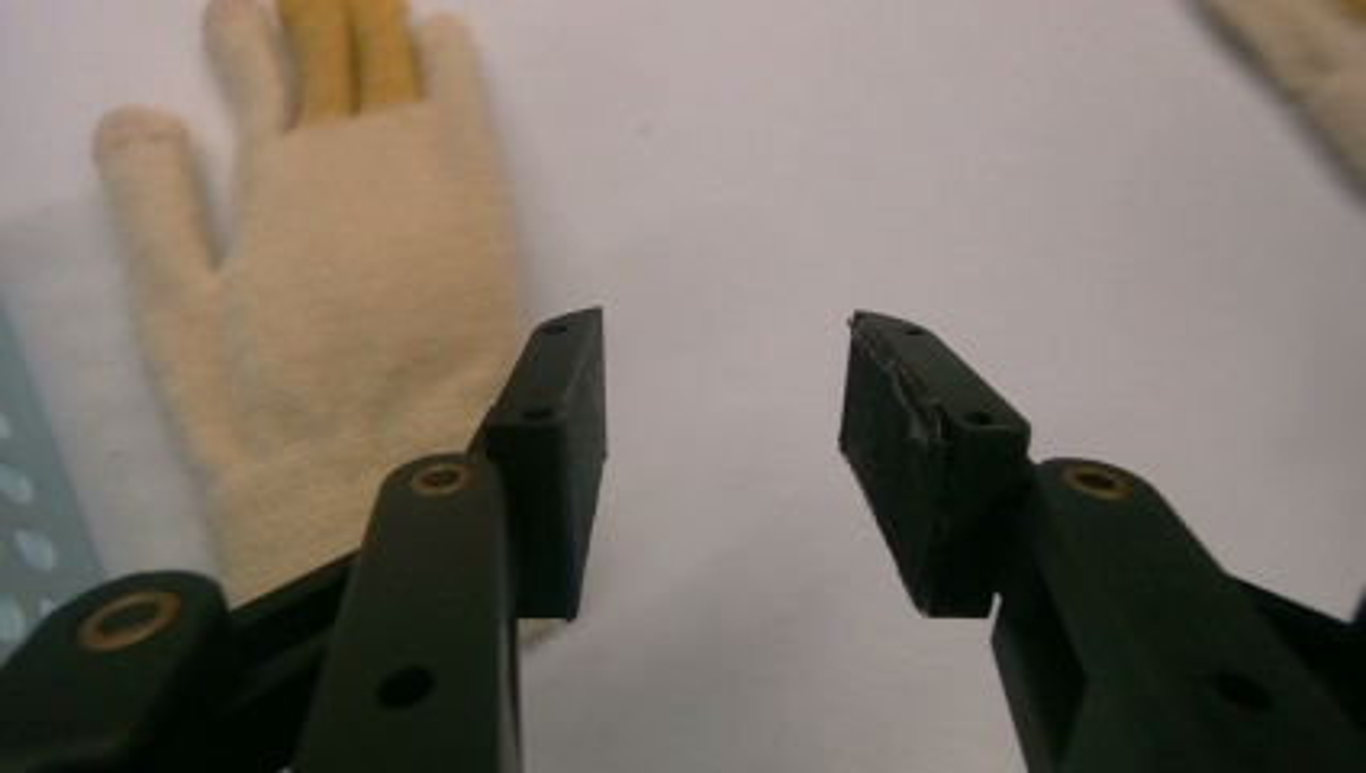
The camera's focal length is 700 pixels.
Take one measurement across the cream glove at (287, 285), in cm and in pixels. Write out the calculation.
Actual size ≈ 9.4 cm
Edge pixels: (140, 323), (506, 231)
Size in the image = √((506 - 140)² + (323 - 231)²) = 377 px
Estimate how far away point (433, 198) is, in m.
0.17
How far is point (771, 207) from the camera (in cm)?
21.9
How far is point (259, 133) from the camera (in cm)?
17.7
